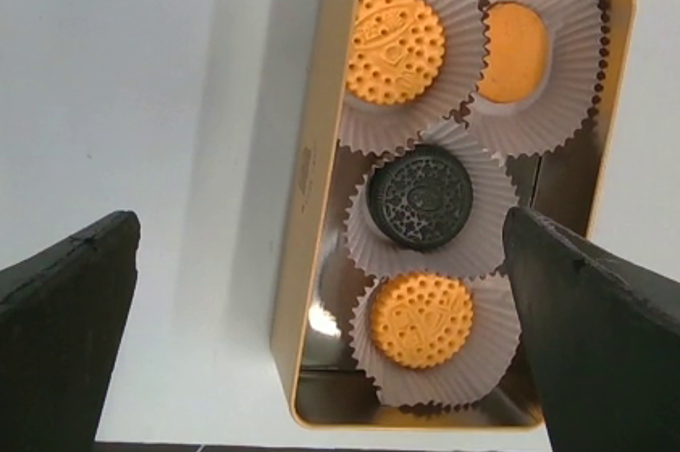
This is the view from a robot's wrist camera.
Input: In the direction the gripper is pointing, how far off is the black cookie seen at 420,192? Measure in m.
Output: 0.076 meters
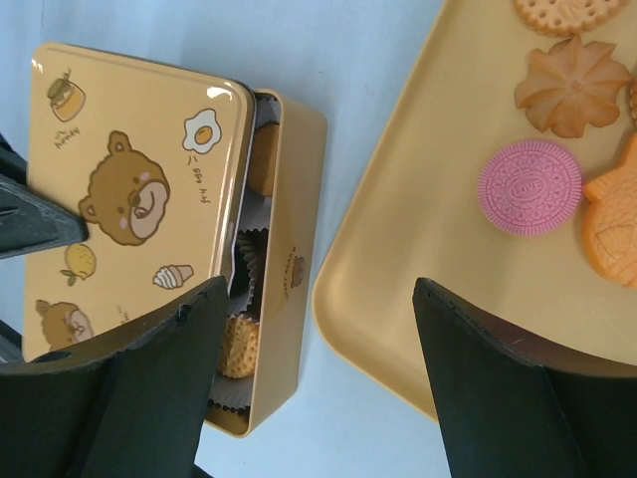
Input: In the direction the gripper is pointing, how far off is the lid seen at 140,143? Measure in m.
Output: 0.078 meters
